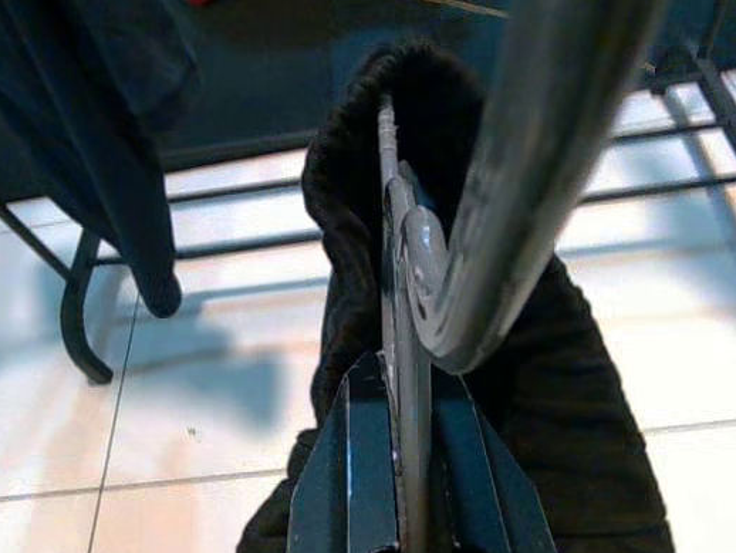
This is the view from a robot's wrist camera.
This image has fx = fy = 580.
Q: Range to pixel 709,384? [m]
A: The camera is 0.763 metres from pixel 709,384.
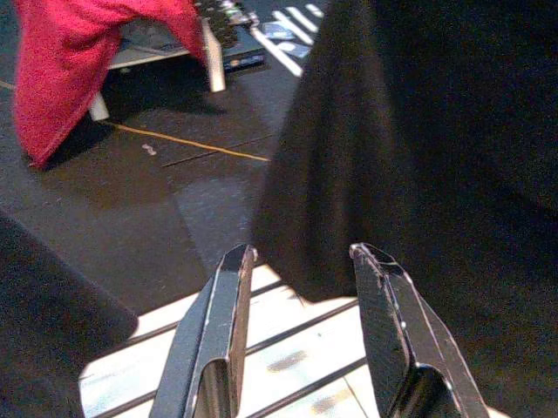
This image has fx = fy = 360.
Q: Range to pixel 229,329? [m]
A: The camera is 0.071 metres from pixel 229,329.
